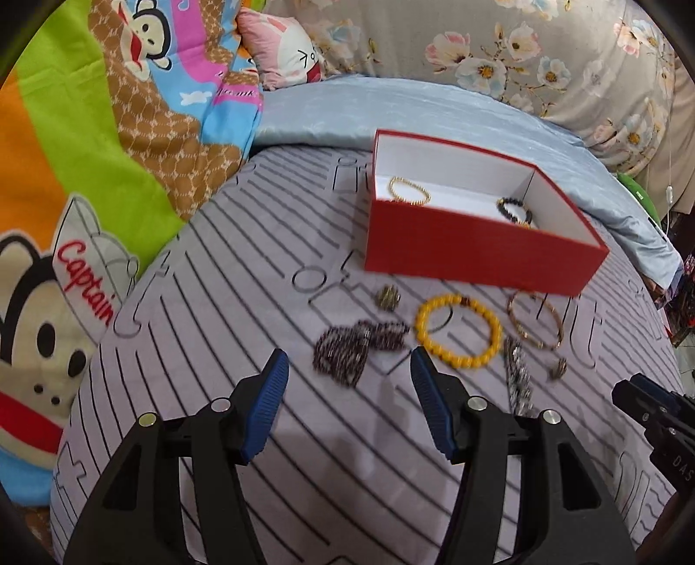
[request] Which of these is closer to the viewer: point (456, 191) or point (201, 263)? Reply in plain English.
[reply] I'd say point (201, 263).
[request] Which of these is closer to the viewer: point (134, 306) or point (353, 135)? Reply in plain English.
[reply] I'd say point (134, 306).
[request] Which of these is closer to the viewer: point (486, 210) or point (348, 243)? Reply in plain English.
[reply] I'd say point (348, 243).
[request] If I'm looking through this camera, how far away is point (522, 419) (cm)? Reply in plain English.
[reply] It's 6.7 centimetres away.
